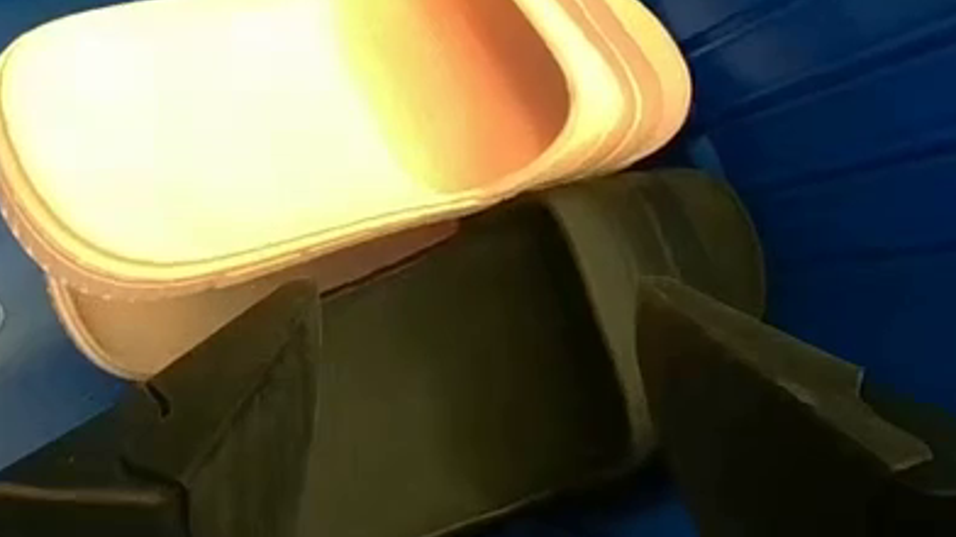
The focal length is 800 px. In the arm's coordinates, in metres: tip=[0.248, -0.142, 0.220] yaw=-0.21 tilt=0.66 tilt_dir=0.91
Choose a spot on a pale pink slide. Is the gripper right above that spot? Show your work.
Pale pink slide: pixel (330, 106)
Spot straight below the gripper: (274, 346)
Error right in the picture ≈ -0.003 m
Error up in the picture ≈ 0.065 m
Picture right, in the arm's axes = (cos(yaw), sin(yaw)) = (cos(-0.21), sin(-0.21)) = (0.978, -0.208)
Picture up, in the arm's axes = (-sin(yaw), cos(yaw)) = (0.208, 0.978)
Move = error right × picture right + error up × picture up = -0.003 × (0.978, -0.208) + 0.065 × (0.208, 0.978) = (0.011, 0.064) m
Target = tip + move = (0.248, -0.142) + (0.011, 0.064) = (0.259, -0.078) m
Length of the move = √(0.011² + 0.064²) = 0.065 m
Lined up (within 0.02 m)? 0.065 ≥ 0.02, so no
